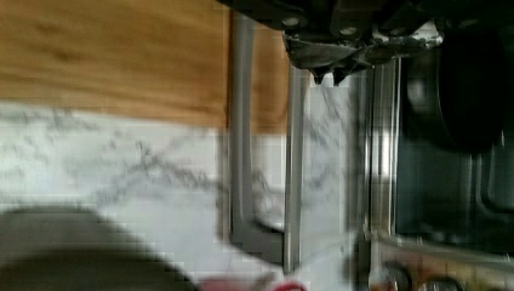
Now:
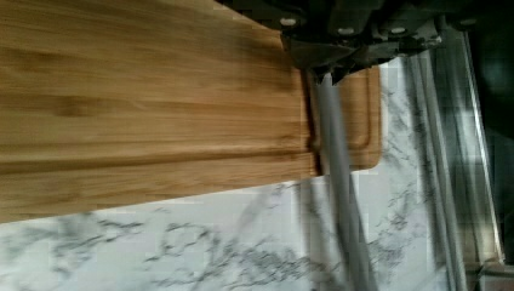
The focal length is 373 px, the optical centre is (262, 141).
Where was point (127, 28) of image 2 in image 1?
[105, 15]
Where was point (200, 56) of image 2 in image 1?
[150, 36]
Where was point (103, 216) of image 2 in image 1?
[77, 116]
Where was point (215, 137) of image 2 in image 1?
[151, 86]
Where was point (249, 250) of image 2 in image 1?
[171, 164]
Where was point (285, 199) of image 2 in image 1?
[207, 140]
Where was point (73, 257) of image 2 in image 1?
[56, 133]
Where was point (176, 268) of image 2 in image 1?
[116, 158]
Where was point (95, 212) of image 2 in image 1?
[72, 113]
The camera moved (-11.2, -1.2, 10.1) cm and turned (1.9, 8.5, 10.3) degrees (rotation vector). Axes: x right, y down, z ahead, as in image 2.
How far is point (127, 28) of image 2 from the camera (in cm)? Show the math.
In image 1: (105, 15)
Lens distortion: small
Without the rotation = (105, 15) rotated by (-1.9, -8.5, -10.3) degrees = (16, 56)
Parallax in x = 16 - 127 = -111 px
Pixels from centre = 16 - 262 = -246 px
Depth = (focal length * move right - pixels from centre * move ahead) / parallax = (373 * (-11.2) - (-246) * 10.1) / (-111) = (-4177.6 - (-2484.6)) / (-111) = -1693 / (-111) = 15.3 cm
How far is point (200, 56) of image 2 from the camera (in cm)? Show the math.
In image 1: (150, 36)
Lens distortion: small
Without the rotation = (150, 36) rotated by (-1.9, -8.5, -10.3) degrees = (71, 71)
Parallax in x = 71 - 200 = -129 px
Pixels from centre = 71 - 262 = -191 px
Depth = (focal length * move right - pixels from centre * move ahead) / parallax = (373 * (-11.2) - (-191) * 10.1) / (-129) = (-4177.6 - (-1929.1)) / (-129) = -2248.5 / (-129) = 17.4 cm
